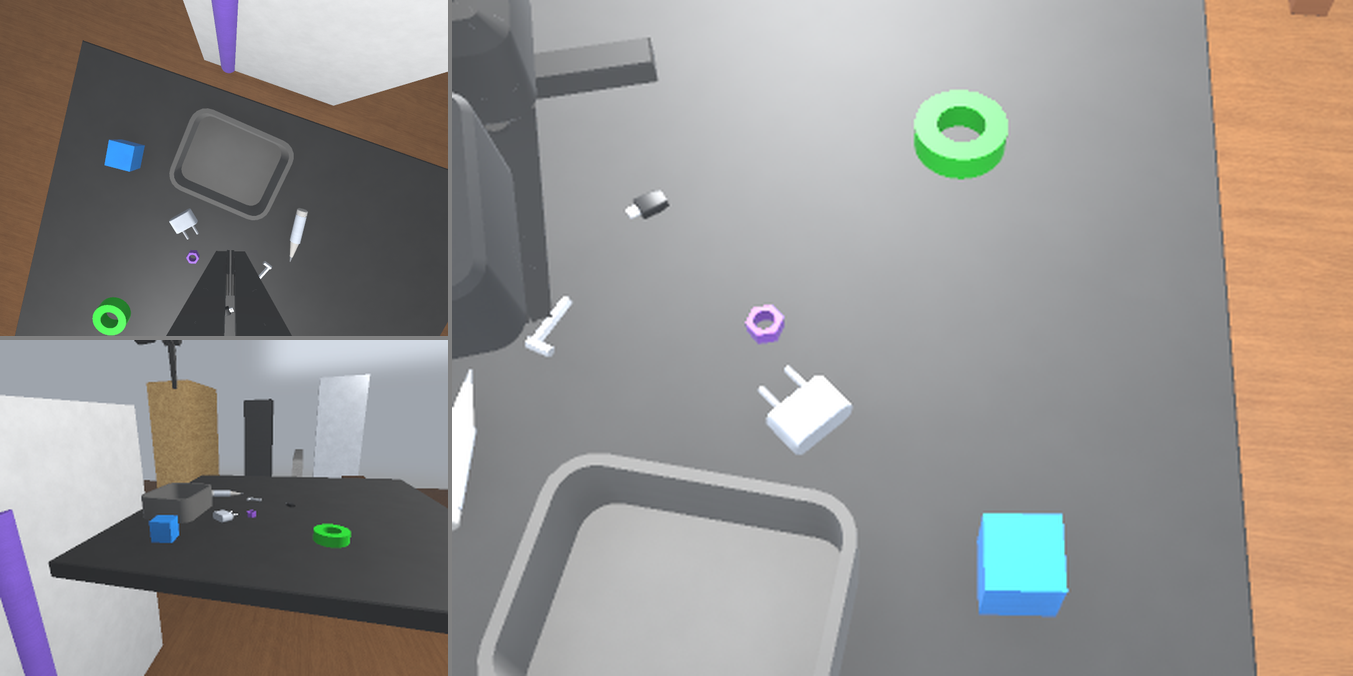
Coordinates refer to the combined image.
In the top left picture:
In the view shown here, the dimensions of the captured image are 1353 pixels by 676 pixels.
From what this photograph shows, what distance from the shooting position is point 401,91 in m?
1.22

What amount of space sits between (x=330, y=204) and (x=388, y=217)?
0.322 ft

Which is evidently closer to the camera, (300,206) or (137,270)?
(300,206)

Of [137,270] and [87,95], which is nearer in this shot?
[87,95]

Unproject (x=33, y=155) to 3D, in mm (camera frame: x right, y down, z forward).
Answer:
(-1148, -73, 1335)

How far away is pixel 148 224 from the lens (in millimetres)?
385

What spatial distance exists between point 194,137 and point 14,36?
1.59 meters

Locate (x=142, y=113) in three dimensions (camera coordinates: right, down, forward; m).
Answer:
(-0.132, -0.087, 0.359)

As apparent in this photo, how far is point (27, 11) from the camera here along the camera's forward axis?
1.22 meters

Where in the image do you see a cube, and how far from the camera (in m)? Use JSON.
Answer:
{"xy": [124, 155], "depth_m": 0.330}

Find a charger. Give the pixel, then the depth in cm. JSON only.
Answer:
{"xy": [184, 222], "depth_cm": 36.5}

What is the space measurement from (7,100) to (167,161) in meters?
1.54

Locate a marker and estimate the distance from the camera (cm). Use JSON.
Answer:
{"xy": [297, 230], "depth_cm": 36.1}

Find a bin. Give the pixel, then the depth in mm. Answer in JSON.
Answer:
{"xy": [230, 164], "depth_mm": 363}

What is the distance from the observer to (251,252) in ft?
1.27

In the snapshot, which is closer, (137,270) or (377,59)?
(137,270)

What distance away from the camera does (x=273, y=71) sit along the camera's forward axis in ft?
3.40

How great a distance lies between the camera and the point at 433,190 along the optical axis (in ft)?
1.18

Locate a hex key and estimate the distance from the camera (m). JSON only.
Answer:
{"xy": [265, 269], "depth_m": 0.385}

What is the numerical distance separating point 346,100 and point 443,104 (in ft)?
2.05

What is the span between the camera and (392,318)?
1.297 ft

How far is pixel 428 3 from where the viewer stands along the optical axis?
407 millimetres

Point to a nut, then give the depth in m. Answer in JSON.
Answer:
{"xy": [193, 259], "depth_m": 0.388}
